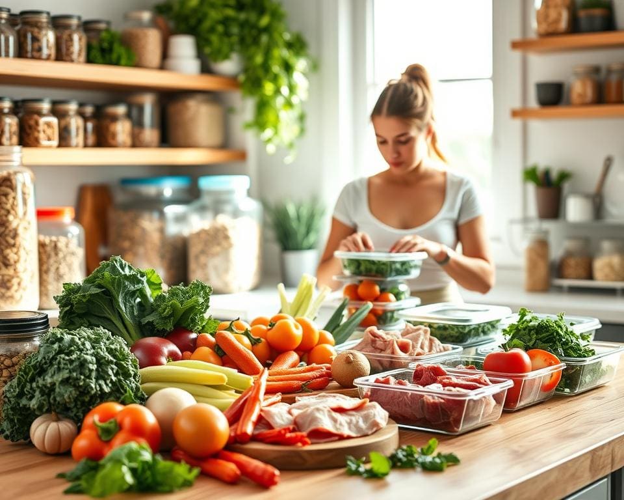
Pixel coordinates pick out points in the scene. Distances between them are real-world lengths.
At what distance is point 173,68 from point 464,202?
5.17 ft

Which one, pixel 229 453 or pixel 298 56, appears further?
pixel 298 56

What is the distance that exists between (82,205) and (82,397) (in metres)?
2.53

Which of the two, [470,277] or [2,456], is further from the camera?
[470,277]

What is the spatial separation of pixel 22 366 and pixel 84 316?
278 millimetres

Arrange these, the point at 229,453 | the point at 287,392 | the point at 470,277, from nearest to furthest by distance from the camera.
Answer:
the point at 229,453, the point at 287,392, the point at 470,277

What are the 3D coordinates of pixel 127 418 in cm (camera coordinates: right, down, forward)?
(-28, 26, 139)

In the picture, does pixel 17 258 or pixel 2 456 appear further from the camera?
pixel 17 258

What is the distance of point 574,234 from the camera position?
3748mm

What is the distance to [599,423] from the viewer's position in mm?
1658

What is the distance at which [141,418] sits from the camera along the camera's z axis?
1.39m

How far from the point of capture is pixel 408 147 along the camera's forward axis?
2.79 metres

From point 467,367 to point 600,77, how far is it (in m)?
2.18

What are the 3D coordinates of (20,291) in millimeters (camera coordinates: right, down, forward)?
(-955, 137, 2979)

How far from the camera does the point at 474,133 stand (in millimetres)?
3961

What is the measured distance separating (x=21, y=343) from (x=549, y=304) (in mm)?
2175

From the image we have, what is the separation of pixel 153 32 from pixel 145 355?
2.40 meters

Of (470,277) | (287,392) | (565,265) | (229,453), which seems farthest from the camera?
(565,265)

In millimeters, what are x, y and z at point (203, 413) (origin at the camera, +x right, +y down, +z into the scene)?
(-167, 250, 1396)

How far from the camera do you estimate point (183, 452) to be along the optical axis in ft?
4.60

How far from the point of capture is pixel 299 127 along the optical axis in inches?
163

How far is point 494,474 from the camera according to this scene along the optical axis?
1355mm

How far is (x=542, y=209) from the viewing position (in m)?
3.65
